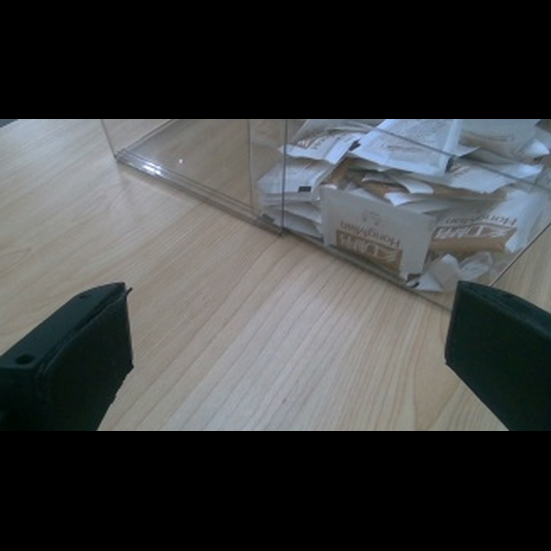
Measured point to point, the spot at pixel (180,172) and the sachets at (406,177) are 178 millimeters apart.
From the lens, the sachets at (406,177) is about 223 millimeters away.
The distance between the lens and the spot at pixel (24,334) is 215 millimeters.
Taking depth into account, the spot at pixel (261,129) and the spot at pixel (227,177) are 92 millimeters apart.
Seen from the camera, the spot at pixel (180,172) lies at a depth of 302 millimeters.
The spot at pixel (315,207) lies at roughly 242 millimeters from the camera.
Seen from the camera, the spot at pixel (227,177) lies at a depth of 303 millimeters.
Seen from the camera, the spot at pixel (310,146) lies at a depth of 255 millimeters.
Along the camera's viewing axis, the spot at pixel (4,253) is 256 millimeters out.
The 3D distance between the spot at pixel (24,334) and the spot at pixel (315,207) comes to 201 millimeters.
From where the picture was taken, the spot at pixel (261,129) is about 217 millimeters away.
